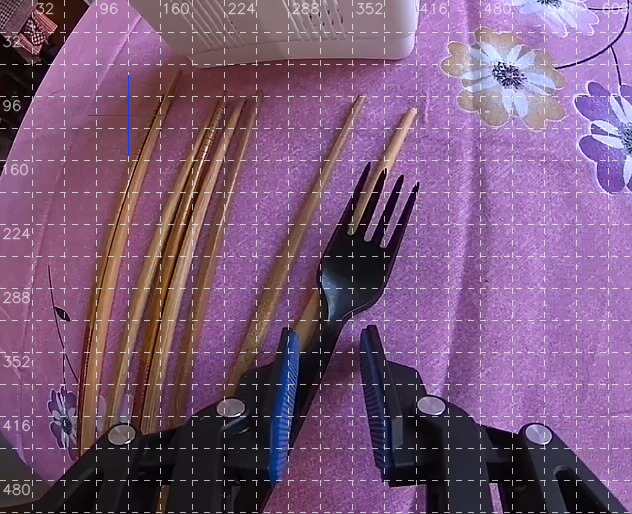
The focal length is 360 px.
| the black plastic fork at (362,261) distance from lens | 13.2 centimetres. |
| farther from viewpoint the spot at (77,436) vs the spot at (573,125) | The spot at (77,436). |
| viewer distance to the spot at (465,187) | 13.2 centimetres. |
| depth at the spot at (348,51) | 15.3 centimetres. |
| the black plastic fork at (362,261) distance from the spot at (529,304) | 6.7 centimetres. |
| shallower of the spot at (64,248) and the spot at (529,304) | The spot at (529,304). |
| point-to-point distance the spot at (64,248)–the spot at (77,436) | 11.9 centimetres. |
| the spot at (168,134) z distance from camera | 18.4 centimetres. |
